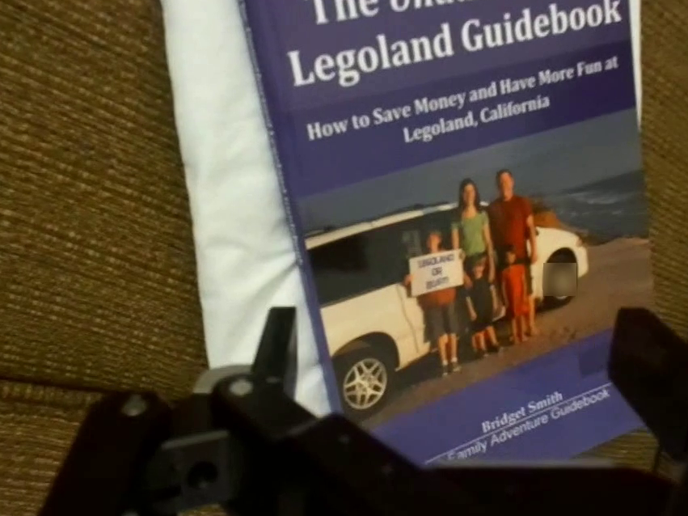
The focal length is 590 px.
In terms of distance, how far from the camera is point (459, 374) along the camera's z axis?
9.15 inches

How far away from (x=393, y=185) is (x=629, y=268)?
0.396 ft

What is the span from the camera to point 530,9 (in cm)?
21.9

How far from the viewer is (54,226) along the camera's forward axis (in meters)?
0.195

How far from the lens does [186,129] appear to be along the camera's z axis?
18.6 cm

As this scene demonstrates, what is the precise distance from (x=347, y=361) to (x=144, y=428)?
118mm

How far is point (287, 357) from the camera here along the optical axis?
133 millimetres

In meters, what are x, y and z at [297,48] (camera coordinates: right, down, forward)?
(-0.015, -0.066, 0.189)

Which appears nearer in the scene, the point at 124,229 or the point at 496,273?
the point at 124,229

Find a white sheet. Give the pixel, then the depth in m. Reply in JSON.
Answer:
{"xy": [227, 175], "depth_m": 0.189}

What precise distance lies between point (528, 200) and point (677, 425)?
118mm

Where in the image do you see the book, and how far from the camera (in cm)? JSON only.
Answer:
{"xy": [465, 136], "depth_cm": 21.7}

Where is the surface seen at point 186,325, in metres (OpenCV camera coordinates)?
(-0.059, 0.025, 0.222)

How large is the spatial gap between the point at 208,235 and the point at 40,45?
0.076 m

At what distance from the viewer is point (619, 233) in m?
0.253

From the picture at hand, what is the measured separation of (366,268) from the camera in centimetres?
21.0

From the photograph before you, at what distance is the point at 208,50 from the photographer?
18.3 cm

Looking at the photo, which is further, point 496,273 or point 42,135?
point 496,273
